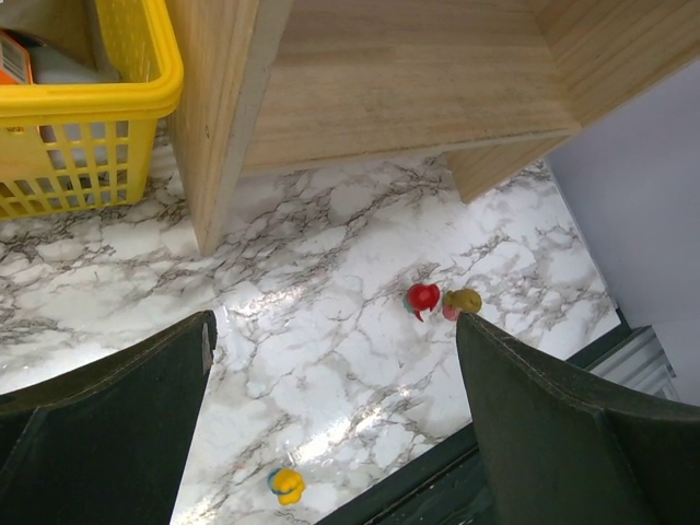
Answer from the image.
Q1. How far are the pincers' tips from the red toy at [421, 298]? I need it in metres. Round it. Answer in JSON.
A1. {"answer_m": 0.39}

Q2. Is the yellow toy at [286, 481] less than 0.6m away from the gripper tips or not? Answer in JSON.
A2. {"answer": true}

